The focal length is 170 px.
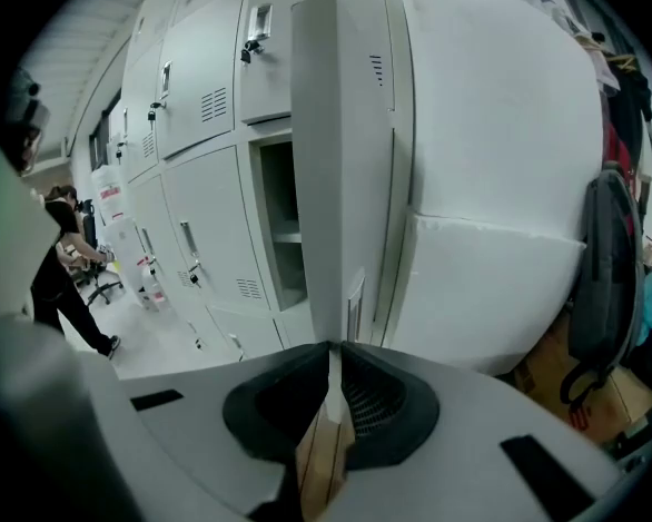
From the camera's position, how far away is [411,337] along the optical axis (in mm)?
323

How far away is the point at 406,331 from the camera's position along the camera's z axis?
0.32 metres

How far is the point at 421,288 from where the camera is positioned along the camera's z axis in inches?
10.31

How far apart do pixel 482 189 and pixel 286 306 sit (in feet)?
1.72

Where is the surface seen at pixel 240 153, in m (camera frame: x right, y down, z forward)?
(-0.170, -0.212, 0.283)

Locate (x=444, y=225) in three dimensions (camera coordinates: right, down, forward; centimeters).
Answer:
(17.2, -5.3, 21.0)

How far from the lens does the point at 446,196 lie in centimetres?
20.8

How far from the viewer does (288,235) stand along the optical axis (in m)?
0.40

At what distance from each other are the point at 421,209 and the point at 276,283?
372 millimetres

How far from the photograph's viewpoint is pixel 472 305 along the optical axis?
254mm

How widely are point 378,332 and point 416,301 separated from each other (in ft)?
0.60

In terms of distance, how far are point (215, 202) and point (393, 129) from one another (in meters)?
0.39

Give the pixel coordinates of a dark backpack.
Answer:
[605,283]

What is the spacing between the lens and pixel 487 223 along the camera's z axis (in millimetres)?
195

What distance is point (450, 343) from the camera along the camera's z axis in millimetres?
312

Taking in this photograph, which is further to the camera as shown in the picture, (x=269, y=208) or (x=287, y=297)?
(x=287, y=297)

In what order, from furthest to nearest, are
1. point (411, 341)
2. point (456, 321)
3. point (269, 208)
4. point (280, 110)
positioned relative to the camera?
point (269, 208)
point (411, 341)
point (456, 321)
point (280, 110)

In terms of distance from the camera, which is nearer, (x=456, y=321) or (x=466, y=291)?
(x=466, y=291)
